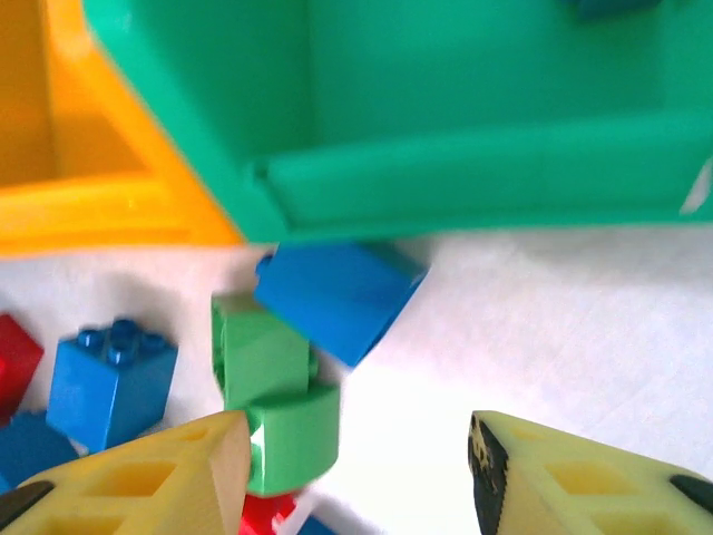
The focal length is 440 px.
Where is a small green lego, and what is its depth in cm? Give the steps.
Pixel: (293, 428)
Endpoints: (292, 395), (294, 490)
Size in pixels = sqrt((294 - 292)^2 + (490 - 395)^2) = 95 px
Actual size ≈ 3.4 cm
Distance = focal length * actual size / size in pixels = 440 * 3.4 / 95 = 15.7 cm
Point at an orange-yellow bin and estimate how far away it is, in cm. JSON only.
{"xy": [145, 197], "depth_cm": 12.2}
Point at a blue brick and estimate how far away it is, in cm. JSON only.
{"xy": [113, 378], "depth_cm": 16.0}
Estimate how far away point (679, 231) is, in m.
0.121
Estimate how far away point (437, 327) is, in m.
0.148
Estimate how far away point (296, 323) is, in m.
0.129
